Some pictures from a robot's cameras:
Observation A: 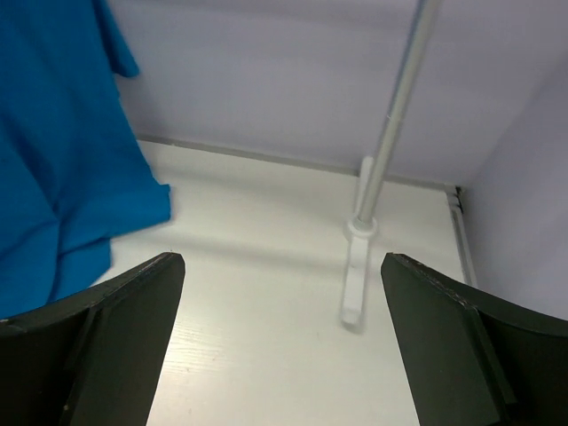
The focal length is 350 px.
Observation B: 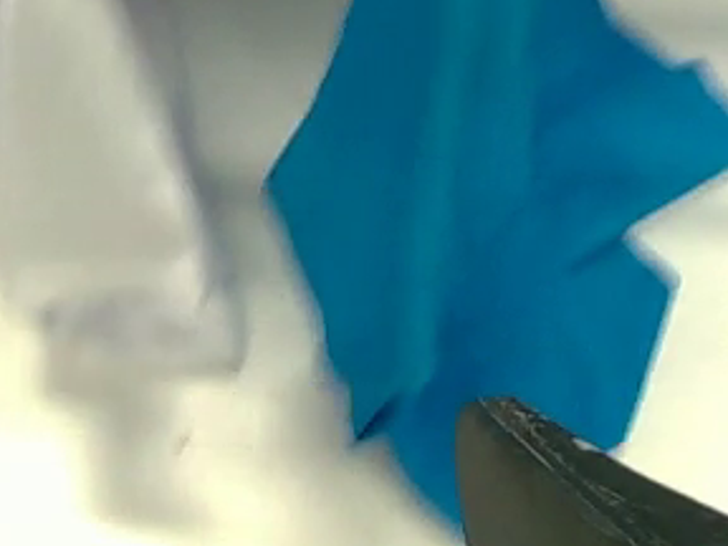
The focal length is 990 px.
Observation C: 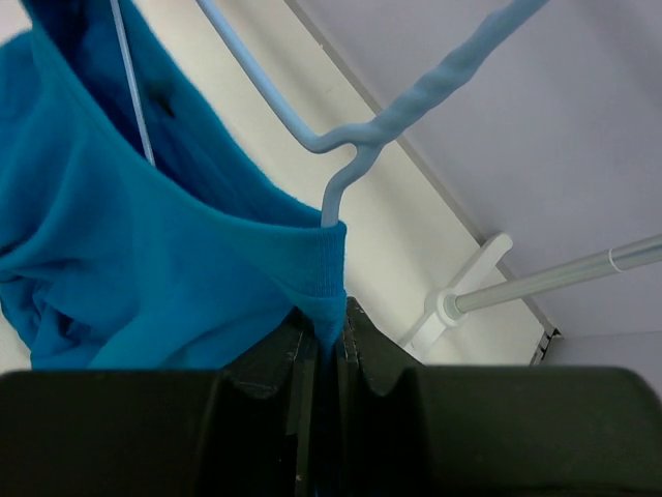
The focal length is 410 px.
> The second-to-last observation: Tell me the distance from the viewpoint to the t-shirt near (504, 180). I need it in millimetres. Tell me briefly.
I'd say 554 millimetres.
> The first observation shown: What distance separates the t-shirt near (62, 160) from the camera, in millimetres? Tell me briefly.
Close to 566 millimetres.
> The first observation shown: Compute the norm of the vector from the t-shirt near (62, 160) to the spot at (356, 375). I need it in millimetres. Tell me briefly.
564 millimetres
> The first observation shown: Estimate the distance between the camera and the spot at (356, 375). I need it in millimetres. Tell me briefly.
About 486 millimetres from the camera.
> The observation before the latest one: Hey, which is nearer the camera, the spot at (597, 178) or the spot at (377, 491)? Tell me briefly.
Pretty sure it's the spot at (377, 491).
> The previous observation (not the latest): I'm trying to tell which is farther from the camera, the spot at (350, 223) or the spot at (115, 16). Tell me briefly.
The spot at (350, 223) is more distant.
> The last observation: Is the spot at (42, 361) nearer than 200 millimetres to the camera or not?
no
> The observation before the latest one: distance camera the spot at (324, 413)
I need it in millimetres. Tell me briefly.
Approximately 567 millimetres.
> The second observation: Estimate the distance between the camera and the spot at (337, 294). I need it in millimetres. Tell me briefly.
The spot at (337, 294) sits about 392 millimetres away.
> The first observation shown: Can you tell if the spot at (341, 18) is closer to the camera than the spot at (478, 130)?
yes
